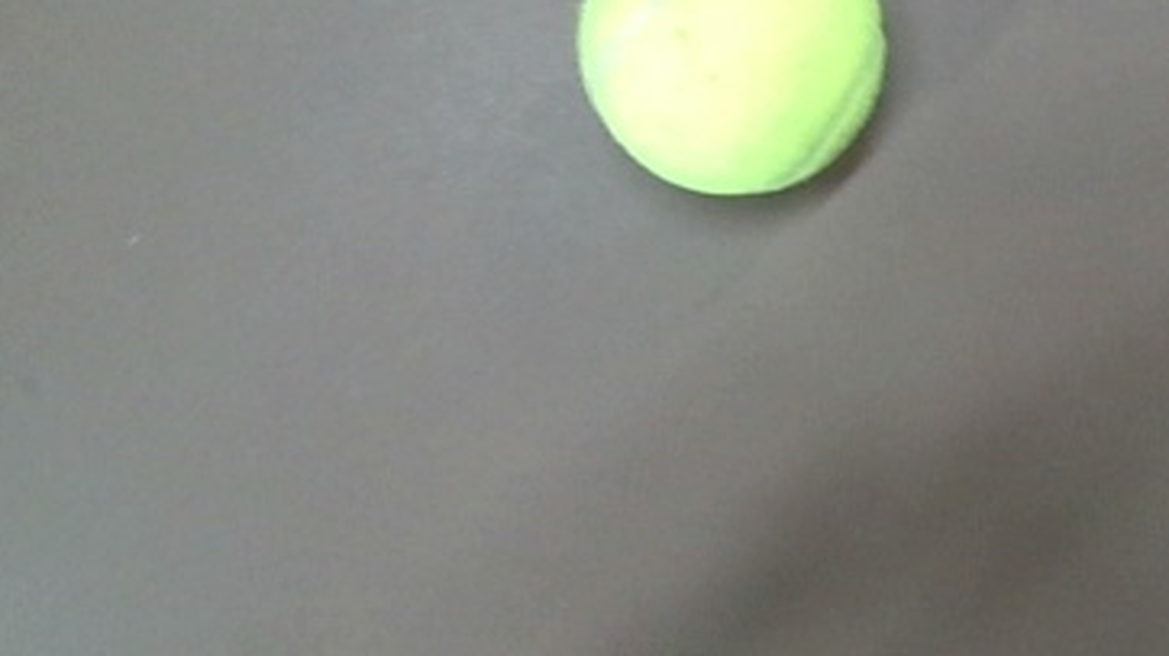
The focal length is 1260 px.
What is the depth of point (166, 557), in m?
0.32
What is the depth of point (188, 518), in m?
0.31
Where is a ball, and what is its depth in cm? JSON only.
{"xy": [731, 43], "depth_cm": 25.7}
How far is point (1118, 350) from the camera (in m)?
0.31
